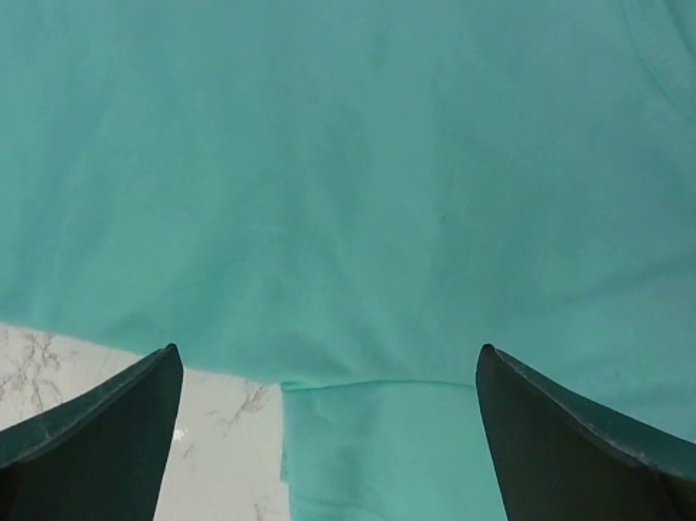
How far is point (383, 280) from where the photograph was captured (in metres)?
0.272

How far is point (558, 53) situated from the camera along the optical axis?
238mm

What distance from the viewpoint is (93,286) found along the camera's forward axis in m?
0.326

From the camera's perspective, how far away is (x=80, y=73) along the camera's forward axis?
0.312 m

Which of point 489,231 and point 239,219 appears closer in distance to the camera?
point 489,231

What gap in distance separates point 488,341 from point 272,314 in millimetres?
110

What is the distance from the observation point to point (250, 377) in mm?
300

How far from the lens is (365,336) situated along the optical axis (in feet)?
0.911

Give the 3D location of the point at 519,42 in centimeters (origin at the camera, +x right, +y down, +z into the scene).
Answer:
(7.3, -9.3, 24.2)

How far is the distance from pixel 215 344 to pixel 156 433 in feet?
0.596

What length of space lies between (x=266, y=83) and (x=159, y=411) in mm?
195

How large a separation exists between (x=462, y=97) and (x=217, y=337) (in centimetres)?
17.5

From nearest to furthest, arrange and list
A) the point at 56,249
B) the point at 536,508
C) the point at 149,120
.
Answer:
1. the point at 536,508
2. the point at 149,120
3. the point at 56,249

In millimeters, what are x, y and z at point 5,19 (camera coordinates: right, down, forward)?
(-200, -141, 324)

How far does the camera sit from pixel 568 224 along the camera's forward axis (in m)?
0.244

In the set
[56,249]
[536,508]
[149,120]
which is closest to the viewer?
[536,508]

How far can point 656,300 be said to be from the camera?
23.6cm

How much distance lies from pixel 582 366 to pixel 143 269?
0.233 meters

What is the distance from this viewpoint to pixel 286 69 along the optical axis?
0.902 ft

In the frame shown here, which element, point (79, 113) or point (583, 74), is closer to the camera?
point (583, 74)

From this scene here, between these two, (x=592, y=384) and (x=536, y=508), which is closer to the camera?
(x=536, y=508)

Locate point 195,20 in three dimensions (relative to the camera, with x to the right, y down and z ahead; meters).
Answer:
(-0.078, -0.122, 0.287)

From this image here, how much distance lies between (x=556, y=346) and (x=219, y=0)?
9.16 inches
